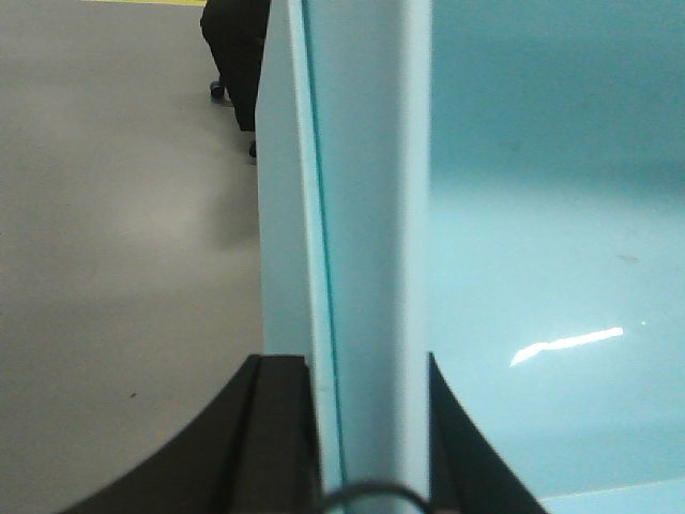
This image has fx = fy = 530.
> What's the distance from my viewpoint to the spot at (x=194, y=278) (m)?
~1.46 m
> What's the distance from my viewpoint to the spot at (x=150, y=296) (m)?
~1.40 m
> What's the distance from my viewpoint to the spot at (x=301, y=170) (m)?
~0.14 m
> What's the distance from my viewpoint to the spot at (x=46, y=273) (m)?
~1.33 m
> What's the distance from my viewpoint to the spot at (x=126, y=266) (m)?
~1.41 m
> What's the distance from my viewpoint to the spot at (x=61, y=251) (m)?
~1.37 m
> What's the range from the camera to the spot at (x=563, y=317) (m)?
~0.23 m
